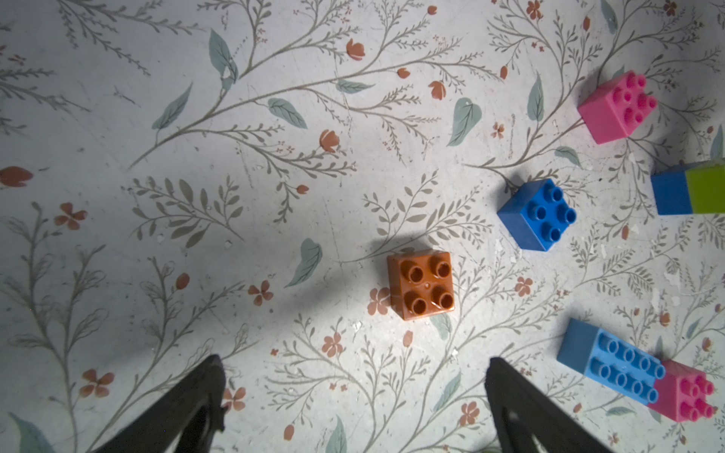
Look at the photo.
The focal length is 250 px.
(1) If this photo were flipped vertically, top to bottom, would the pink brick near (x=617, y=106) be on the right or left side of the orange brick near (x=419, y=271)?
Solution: right
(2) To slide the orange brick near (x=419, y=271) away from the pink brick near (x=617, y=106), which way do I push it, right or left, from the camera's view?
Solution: left
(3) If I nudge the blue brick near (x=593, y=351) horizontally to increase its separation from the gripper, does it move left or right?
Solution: right
